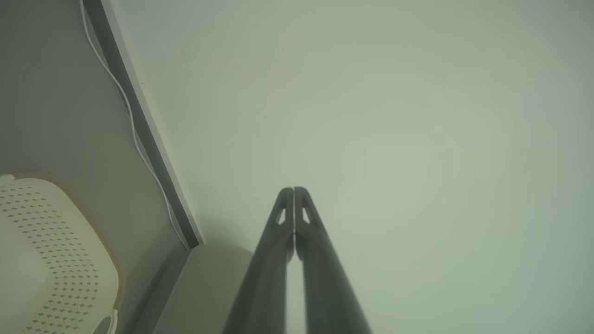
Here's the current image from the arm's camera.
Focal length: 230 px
Which one's nearer, the spot at x=251, y=121 or the basket @ x=51, y=260? the basket @ x=51, y=260
Check whether the spot at x=529, y=241 lies at a greater depth than the spot at x=160, y=317. yes
Is the spot at x=77, y=105 less than 40 inches from the camera? yes
